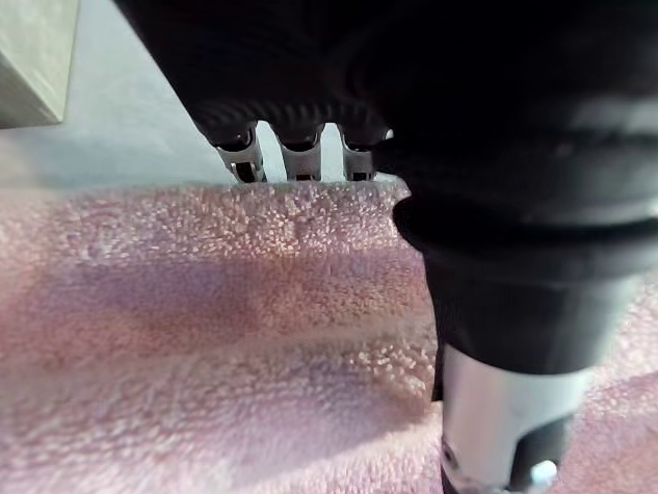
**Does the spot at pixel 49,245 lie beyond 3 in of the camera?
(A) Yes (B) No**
A

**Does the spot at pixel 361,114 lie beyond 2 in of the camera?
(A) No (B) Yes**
B

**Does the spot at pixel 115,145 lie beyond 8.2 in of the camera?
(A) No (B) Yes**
A

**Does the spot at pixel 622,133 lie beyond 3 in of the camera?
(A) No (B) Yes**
A

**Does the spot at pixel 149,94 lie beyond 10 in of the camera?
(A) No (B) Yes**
A

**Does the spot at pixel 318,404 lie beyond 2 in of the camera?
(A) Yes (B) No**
A

